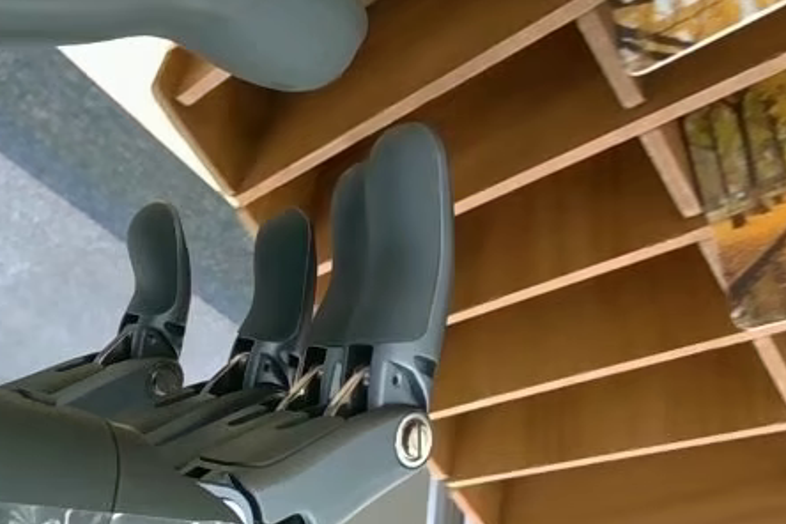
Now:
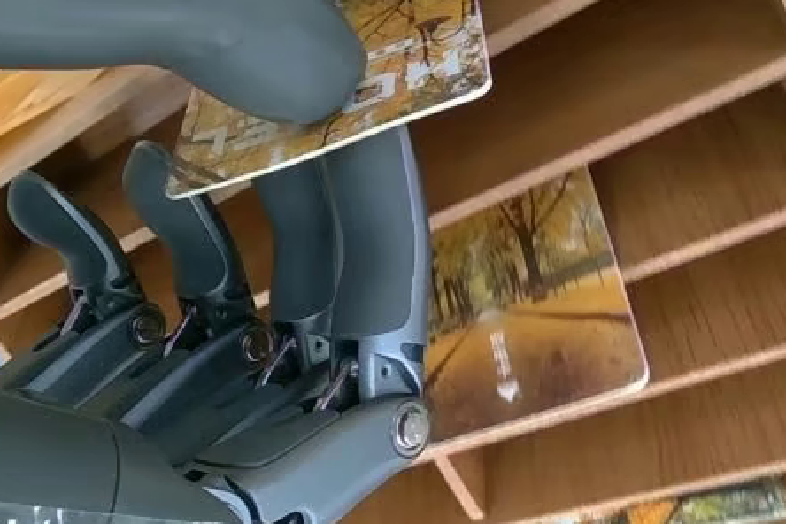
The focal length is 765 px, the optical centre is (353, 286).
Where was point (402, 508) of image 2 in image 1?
[695, 397]
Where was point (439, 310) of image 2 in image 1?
[785, 165]
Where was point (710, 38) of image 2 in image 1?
out of view
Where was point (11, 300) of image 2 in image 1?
[270, 177]
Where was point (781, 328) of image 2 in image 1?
out of view
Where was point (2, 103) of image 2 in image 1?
out of view
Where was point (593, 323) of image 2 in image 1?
out of view
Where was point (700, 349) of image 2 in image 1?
out of view
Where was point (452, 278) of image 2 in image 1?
out of view
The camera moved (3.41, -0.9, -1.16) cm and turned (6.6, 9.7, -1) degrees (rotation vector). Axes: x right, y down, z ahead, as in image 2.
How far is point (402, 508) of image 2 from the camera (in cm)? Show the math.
In image 1: (695, 397)
Lens distortion: small
Corrected for the turn = (695, 397) rotated by (-6.6, -9.7, 1) degrees = (552, 485)
Parallax in x = 552 - 402 = 150 px
Pixels from centre = 552 - 353 = 199 px
Depth = (focal length * move right - pixels from centre * move ahead) / parallax = (765 * 3.41 - 199 * (-1.16)) / 150 = (2608.65 - (-230.84)) / 150 = 2839.49 / 150 = 18.9 cm
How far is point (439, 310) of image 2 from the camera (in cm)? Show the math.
In image 1: (785, 165)
Lens distortion: small
Corrected for the turn = (785, 165) rotated by (-6.6, -9.7, 1) degrees = (625, 266)
Parallax in x = 625 - 439 = 186 px
Pixels from centre = 625 - 353 = 272 px
Depth = (focal length * move right - pixels from centre * move ahead) / parallax = (765 * 3.41 - 272 * (-1.16)) / 186 = (2608.65 - (-315.52)) / 186 = 2924.17 / 186 = 15.7 cm
